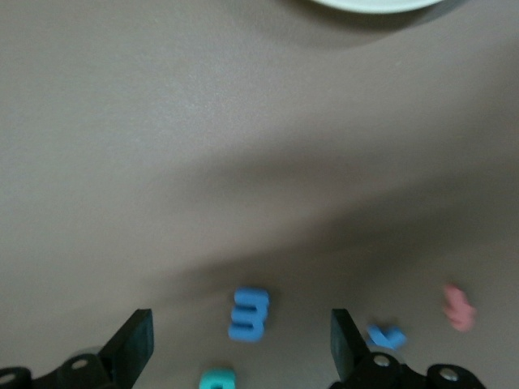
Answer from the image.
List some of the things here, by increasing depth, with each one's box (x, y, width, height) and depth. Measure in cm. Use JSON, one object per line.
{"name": "blue number three", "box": [228, 288, 41, 54], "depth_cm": 21.9}
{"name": "pink toy letter", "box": [444, 284, 32, 47], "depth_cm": 22.5}
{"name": "blue toy letter", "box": [367, 325, 39, 25], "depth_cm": 22.7}

